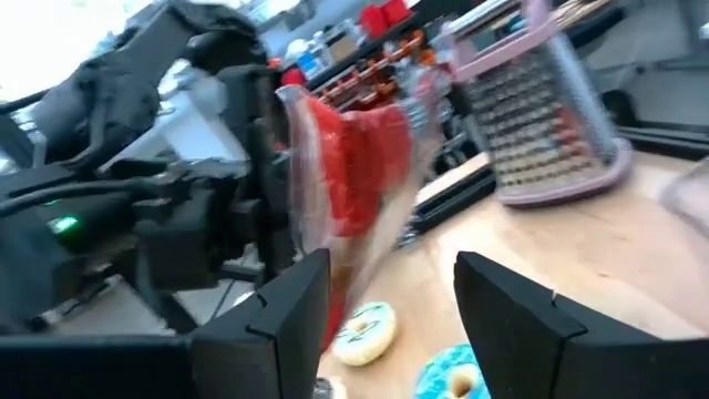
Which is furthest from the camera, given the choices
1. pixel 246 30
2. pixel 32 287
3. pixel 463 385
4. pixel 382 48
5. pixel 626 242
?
pixel 382 48

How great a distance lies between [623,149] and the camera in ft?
1.390

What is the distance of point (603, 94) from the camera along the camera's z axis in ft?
1.759

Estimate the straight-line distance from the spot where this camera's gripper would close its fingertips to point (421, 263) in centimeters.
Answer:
42.2

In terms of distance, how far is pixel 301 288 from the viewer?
0.077 metres

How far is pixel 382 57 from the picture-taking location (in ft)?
6.752

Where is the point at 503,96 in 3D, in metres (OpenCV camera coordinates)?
(0.177, -0.125, 0.425)

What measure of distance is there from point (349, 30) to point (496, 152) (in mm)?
1909

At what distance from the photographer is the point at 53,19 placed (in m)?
2.956

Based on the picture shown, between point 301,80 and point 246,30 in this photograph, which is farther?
point 301,80

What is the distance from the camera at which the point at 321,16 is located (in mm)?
3328

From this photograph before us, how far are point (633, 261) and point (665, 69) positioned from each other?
2.990m

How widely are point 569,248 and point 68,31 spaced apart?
404.0 centimetres

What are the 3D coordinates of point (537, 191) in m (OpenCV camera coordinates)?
(0.234, -0.013, 0.456)

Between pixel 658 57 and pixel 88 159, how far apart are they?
11.274 ft

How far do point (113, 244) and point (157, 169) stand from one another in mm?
67

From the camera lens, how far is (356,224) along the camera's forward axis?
0.496 ft

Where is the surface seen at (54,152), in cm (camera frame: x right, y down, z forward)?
(-21.2, -3.5, 25.0)

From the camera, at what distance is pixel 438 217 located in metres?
0.582

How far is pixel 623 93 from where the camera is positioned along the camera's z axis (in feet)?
1.757

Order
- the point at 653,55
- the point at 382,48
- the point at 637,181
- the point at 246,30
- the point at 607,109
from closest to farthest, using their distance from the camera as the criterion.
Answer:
the point at 637,181 < the point at 246,30 < the point at 607,109 < the point at 382,48 < the point at 653,55

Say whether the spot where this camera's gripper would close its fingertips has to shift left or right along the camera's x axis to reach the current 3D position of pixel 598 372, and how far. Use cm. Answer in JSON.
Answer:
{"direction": "right", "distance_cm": 2.5}

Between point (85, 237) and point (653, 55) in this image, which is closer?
point (85, 237)

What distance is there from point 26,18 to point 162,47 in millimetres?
3807

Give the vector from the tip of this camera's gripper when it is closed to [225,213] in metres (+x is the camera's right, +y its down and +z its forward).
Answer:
(-0.094, -0.011, 0.120)

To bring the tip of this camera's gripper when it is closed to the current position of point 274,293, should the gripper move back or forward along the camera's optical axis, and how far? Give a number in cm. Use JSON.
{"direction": "back", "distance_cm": 3.4}

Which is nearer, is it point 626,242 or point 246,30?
point 626,242
